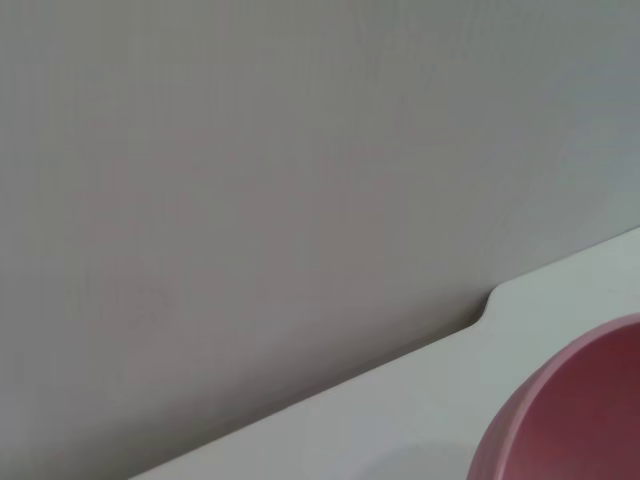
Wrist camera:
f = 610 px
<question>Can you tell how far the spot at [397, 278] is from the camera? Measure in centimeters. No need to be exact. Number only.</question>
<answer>39</answer>
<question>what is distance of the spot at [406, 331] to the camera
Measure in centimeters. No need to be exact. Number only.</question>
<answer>43</answer>
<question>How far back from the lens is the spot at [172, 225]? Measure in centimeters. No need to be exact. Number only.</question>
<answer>27</answer>
